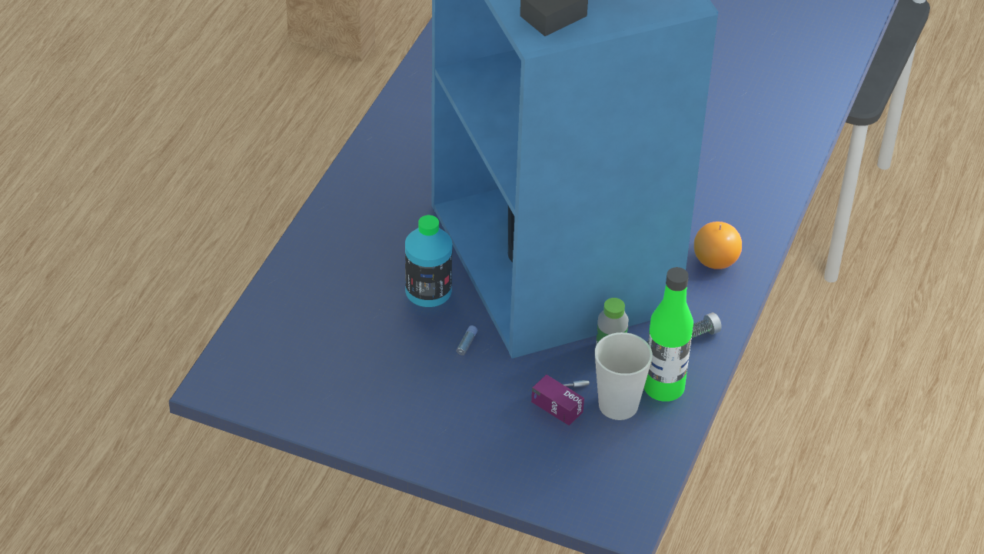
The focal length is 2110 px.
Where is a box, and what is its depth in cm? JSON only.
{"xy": [557, 399], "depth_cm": 300.5}
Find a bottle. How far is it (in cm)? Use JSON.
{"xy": [428, 264], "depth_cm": 310.5}
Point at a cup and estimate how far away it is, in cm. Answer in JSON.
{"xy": [621, 373], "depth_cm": 293.9}
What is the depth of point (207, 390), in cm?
304.6
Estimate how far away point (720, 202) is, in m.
3.344
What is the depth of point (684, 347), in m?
2.978
